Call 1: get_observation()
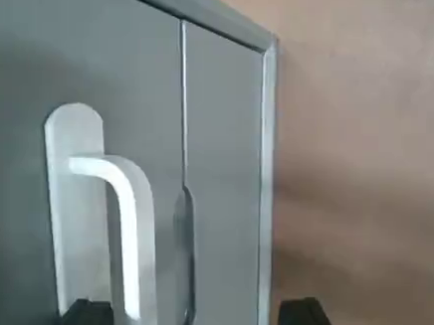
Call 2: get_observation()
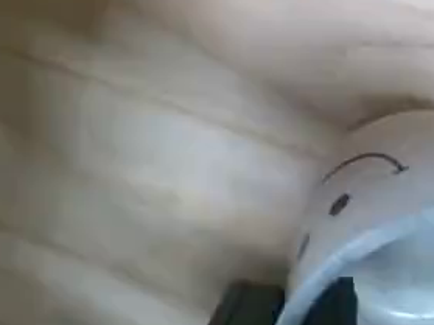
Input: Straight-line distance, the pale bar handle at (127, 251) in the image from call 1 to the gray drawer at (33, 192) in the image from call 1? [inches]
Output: 1.6
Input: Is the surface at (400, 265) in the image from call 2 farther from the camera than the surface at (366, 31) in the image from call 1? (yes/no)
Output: No.
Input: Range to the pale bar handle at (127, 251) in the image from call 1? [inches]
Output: 5.8
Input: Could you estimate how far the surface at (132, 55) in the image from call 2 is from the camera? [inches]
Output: 9.2
